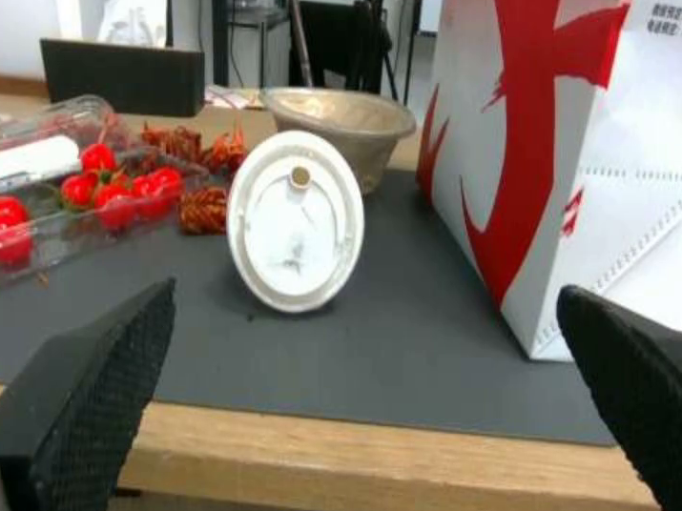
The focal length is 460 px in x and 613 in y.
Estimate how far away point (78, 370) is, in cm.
8.5
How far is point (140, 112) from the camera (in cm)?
73.5
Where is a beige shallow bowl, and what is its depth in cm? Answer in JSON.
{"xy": [340, 130], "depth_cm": 43.5}
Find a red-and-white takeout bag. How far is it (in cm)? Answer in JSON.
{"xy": [620, 120], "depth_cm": 25.0}
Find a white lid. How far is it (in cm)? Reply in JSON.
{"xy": [296, 220], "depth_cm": 30.1}
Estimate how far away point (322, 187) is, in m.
0.30
